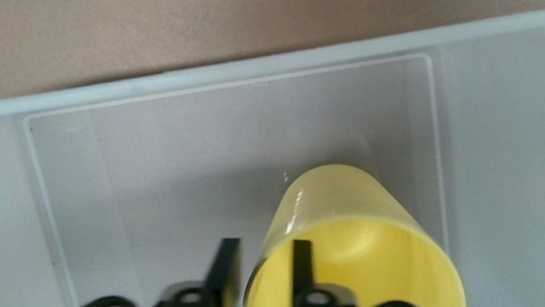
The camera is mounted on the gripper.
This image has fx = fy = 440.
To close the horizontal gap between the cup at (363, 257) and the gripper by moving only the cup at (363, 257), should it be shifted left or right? Left
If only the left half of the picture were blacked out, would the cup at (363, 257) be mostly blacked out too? No
